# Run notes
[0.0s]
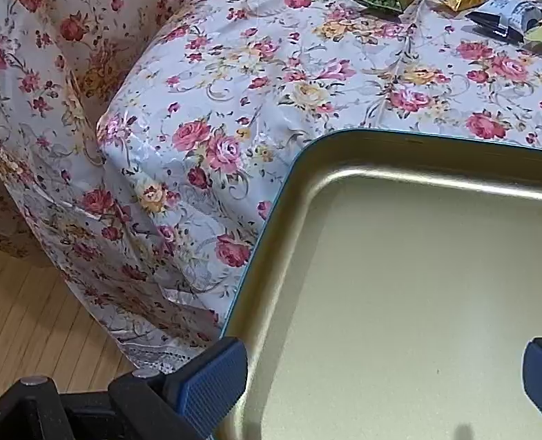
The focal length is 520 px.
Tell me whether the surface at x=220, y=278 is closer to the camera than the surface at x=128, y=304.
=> yes
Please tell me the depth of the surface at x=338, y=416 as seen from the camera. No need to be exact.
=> about 23 centimeters
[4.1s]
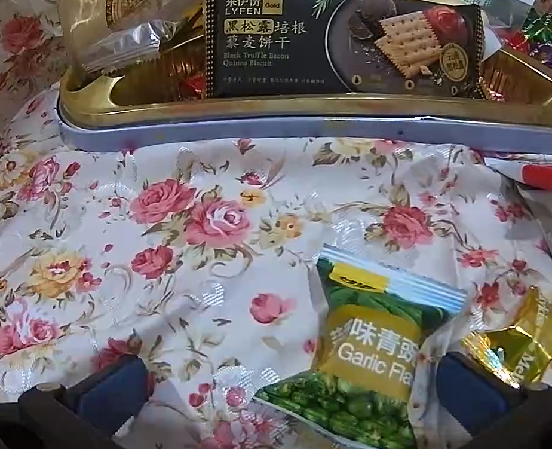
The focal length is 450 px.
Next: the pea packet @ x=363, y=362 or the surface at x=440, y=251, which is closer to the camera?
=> the pea packet @ x=363, y=362
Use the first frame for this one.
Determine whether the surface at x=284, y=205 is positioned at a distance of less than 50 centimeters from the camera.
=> yes
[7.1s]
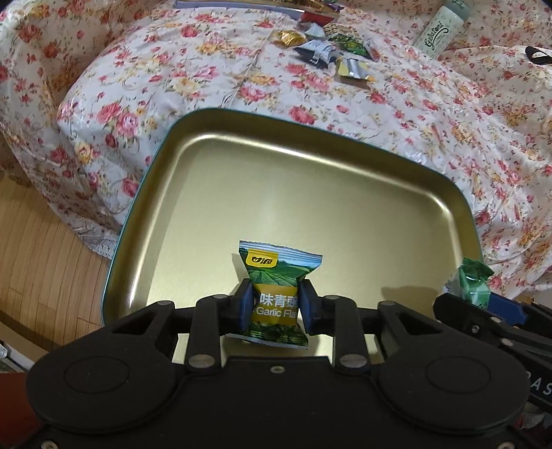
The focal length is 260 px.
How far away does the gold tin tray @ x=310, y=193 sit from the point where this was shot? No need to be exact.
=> about 23 centimeters
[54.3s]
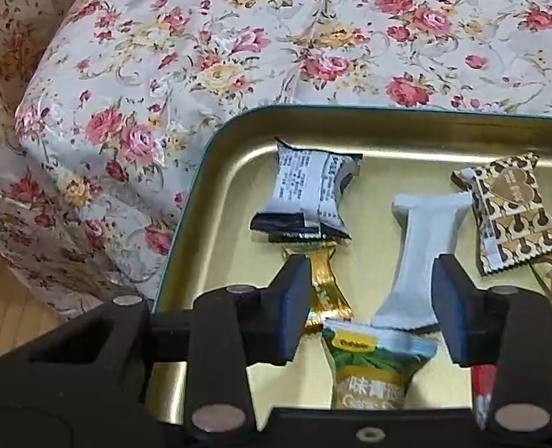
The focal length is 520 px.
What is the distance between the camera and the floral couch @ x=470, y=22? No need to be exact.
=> about 33 centimeters
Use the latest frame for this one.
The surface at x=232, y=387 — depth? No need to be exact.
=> about 7 centimeters
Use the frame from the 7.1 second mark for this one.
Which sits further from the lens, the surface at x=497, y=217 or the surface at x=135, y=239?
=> the surface at x=497, y=217
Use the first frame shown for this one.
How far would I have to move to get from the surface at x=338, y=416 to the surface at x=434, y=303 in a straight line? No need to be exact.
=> about 8 centimeters
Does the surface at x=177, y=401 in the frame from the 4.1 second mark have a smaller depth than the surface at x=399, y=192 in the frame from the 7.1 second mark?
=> yes
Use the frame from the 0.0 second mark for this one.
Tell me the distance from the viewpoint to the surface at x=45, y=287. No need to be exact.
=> about 107 centimeters
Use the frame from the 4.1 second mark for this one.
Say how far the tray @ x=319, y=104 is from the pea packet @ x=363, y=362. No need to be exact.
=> about 12 centimeters
